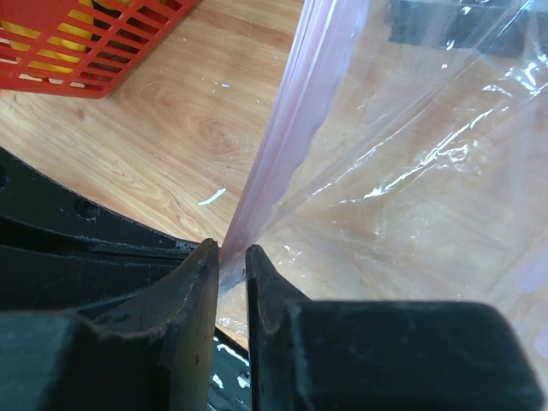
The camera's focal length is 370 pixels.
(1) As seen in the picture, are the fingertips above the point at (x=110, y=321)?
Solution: Yes.
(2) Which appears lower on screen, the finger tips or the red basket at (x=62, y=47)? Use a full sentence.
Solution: The finger tips are lower in the image.
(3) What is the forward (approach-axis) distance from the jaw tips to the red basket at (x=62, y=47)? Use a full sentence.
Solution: In the gripper's forward direction, the gap from the tips to the red basket at (x=62, y=47) measures 21.7 centimetres.
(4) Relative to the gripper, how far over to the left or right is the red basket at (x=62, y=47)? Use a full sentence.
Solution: To be in line with the red basket at (x=62, y=47), the fingertips should slide 15.1 centimetres to the left.
